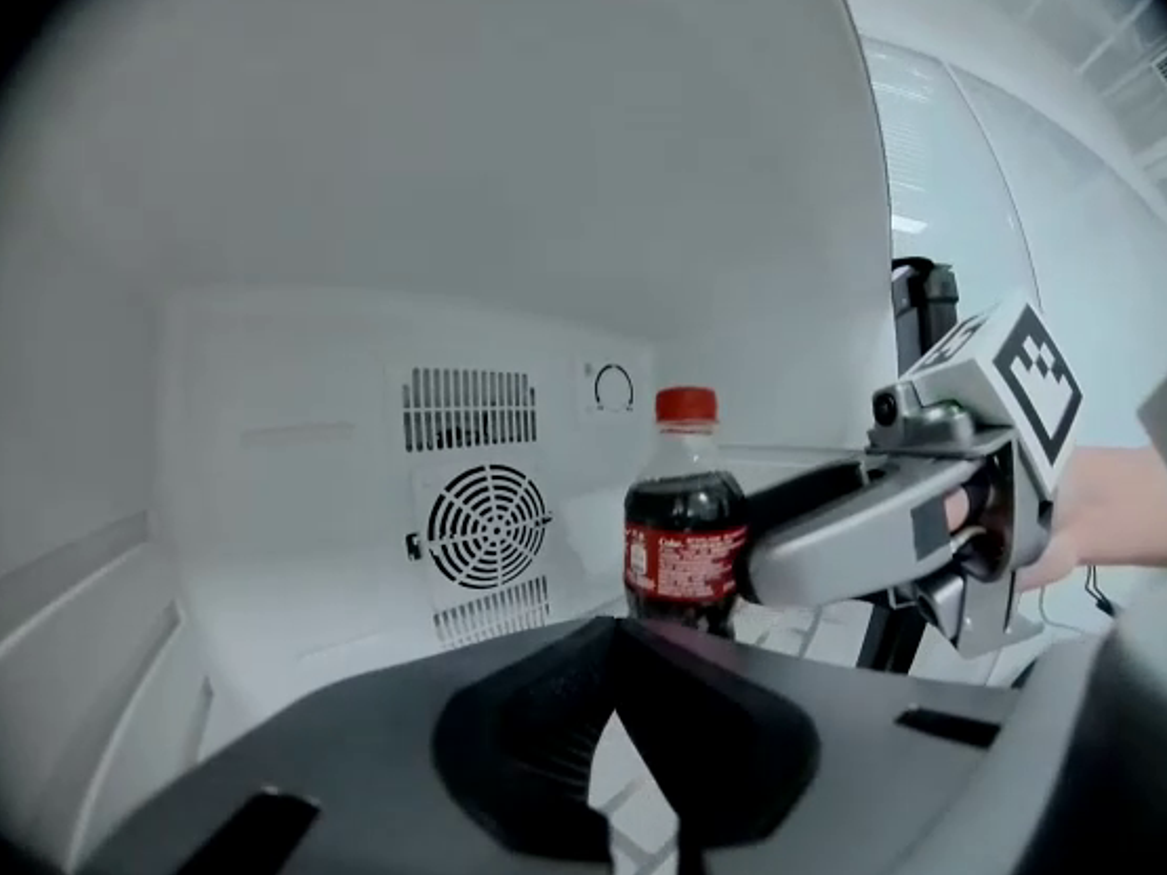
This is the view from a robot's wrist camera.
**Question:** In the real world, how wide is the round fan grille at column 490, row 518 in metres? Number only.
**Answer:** 0.085

